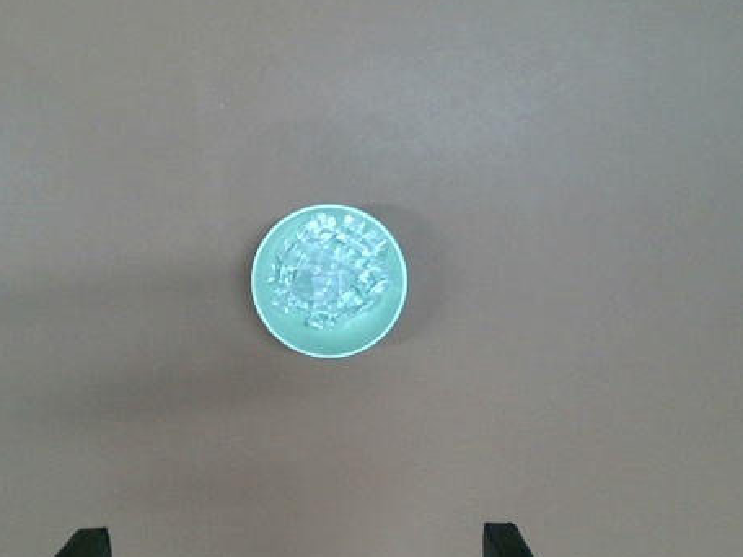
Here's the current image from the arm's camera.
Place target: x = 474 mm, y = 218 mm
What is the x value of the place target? 474 mm
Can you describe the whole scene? A round, pale green bowl holding a pile of clear, shiny pieces sits on a plain brownish-grey surface. Two dark gripper tips show at the bottom edge of the photo, and the rest of the surface is empty.
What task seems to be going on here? Possibly reaching for a bowl or its contents
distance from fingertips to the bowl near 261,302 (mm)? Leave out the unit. 406
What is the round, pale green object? A bowl
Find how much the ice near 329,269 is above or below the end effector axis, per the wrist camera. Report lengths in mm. up: 46
